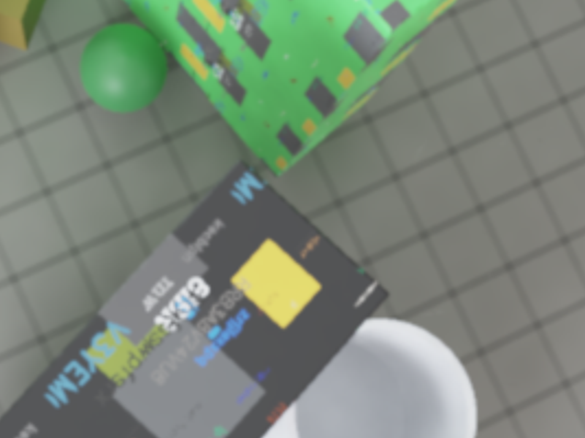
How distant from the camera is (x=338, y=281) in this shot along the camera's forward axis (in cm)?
32.7

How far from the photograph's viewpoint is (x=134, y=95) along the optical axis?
1.667 ft

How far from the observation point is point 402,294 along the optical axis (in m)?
0.546

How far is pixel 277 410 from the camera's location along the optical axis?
1.042 feet

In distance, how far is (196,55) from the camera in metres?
0.512

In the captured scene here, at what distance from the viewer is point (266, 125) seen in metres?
0.500
